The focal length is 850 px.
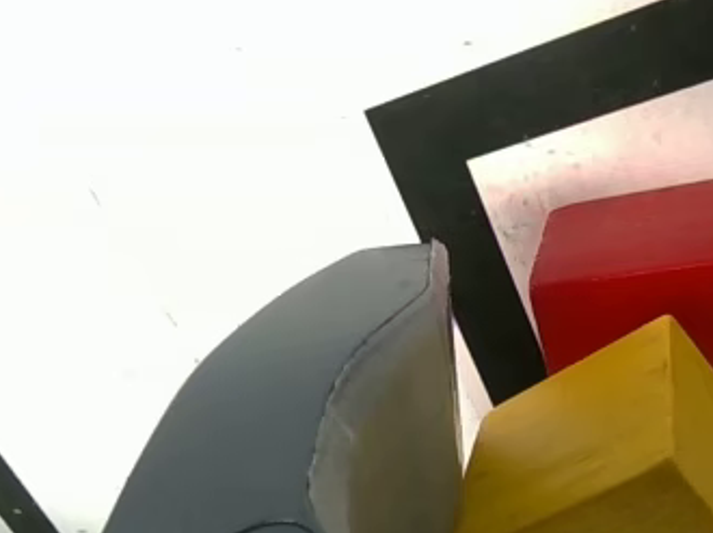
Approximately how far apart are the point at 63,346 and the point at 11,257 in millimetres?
29

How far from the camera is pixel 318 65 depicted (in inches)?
7.61

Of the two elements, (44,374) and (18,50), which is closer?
(18,50)

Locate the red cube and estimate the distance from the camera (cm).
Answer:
(649, 268), 14.7 cm

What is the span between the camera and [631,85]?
172mm

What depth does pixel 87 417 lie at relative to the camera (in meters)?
0.267

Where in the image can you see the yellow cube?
(627,469)

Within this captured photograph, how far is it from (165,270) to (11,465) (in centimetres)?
10.7

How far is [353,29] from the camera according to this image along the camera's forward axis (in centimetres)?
18.7

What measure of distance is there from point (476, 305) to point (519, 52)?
6.2cm

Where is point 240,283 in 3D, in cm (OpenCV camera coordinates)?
(-3.0, 0.5, 22.6)

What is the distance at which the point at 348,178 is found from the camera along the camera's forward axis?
0.203m

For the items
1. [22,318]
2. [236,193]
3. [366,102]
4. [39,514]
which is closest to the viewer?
[366,102]

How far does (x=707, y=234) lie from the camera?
0.498ft

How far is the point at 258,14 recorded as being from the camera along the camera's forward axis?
0.633 ft

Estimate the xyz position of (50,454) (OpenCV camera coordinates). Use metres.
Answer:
(-0.098, 0.061, 0.280)

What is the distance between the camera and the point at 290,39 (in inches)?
7.59

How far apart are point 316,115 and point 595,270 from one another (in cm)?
7.8

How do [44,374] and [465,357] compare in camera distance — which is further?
[44,374]
